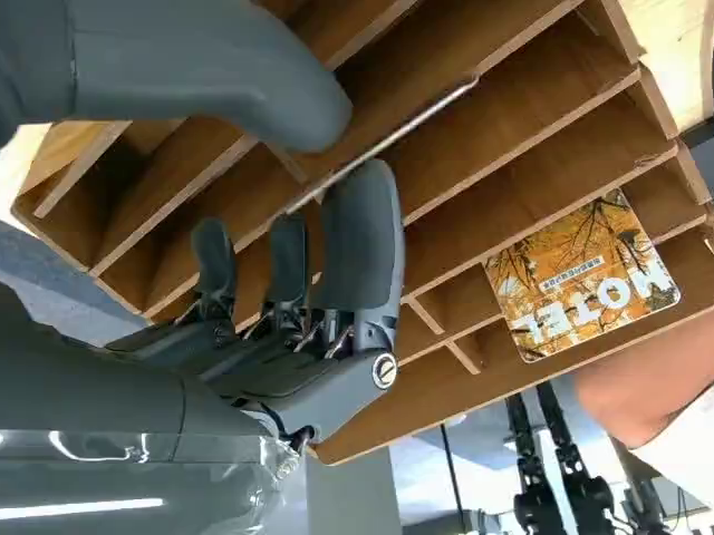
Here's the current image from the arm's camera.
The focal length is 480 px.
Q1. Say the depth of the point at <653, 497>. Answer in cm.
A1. The depth is 179cm.

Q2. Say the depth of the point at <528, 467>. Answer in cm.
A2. The depth is 198cm.

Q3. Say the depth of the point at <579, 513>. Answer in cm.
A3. The depth is 174cm.

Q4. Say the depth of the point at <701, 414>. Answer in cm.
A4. The depth is 44cm.

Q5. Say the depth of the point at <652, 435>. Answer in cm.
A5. The depth is 46cm.

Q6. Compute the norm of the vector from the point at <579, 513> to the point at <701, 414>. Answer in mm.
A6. The distance is about 1607mm.

